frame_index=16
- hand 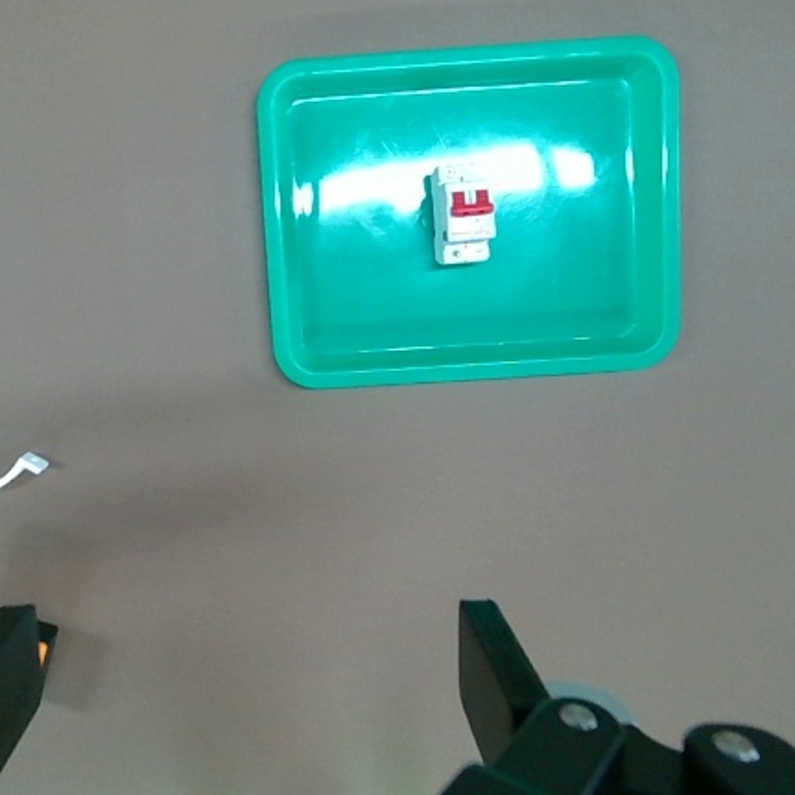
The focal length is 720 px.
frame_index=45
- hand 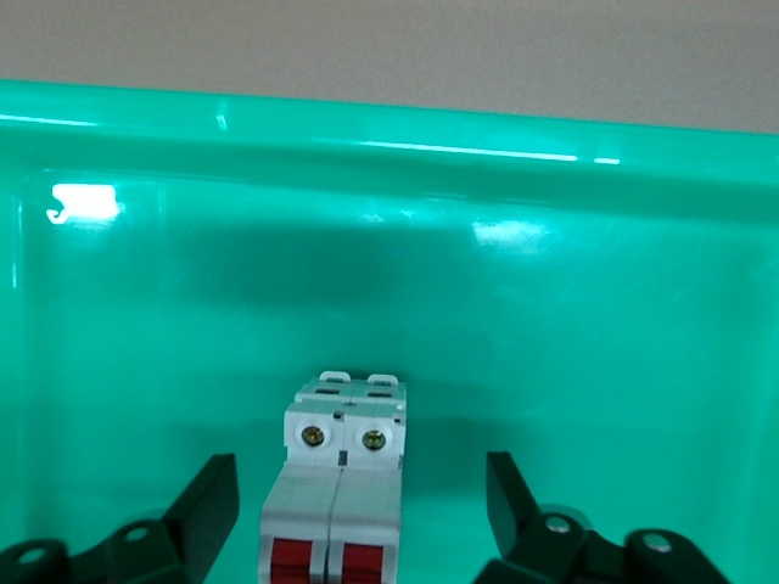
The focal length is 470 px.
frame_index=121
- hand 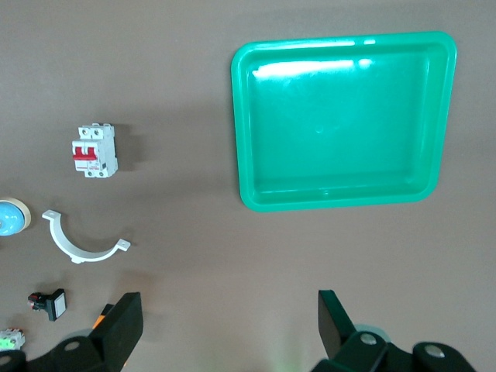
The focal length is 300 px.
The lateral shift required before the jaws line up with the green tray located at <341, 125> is 16.4 centimetres to the right.
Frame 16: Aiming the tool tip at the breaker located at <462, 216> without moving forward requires 14.0 centimetres to the right and 12.0 centimetres up.
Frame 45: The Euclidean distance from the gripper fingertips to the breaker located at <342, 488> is 3.5 centimetres.
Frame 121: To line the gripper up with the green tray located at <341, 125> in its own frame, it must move 12.3 centimetres up.
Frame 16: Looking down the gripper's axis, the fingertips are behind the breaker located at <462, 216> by 39.1 centimetres.
